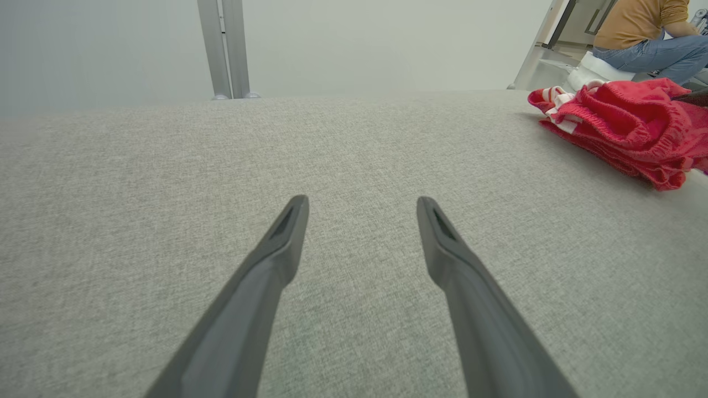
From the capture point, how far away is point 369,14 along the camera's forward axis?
0.626 metres

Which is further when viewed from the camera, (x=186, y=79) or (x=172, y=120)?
(x=186, y=79)

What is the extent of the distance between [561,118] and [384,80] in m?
0.528

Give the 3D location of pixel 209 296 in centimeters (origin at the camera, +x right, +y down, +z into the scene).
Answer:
(-6.9, 5.1, 12.5)

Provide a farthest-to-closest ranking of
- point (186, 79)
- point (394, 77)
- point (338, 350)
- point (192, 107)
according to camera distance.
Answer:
point (394, 77) → point (186, 79) → point (192, 107) → point (338, 350)

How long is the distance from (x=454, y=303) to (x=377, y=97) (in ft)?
1.082

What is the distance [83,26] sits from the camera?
16.68 inches

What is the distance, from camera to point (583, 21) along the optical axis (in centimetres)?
345.1

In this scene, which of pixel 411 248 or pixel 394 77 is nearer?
pixel 411 248

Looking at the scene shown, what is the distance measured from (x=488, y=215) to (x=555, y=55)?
13.823 feet

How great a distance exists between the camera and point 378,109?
0.324m

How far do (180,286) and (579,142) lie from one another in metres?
0.409

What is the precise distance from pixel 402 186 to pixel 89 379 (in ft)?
0.632

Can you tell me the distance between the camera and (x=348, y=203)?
0.184 metres

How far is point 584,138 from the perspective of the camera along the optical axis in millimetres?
299

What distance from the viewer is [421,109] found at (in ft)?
1.127

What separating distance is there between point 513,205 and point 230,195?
0.687ft

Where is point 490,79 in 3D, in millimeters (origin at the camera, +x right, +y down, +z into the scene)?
(479, -391, 953)

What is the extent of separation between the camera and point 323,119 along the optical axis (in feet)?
0.925

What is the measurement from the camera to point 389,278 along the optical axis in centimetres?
14.6

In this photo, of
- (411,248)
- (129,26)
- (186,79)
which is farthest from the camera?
(186,79)

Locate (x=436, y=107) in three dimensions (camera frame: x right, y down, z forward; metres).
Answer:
(0.108, -0.109, 0.359)

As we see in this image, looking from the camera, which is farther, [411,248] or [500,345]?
[411,248]
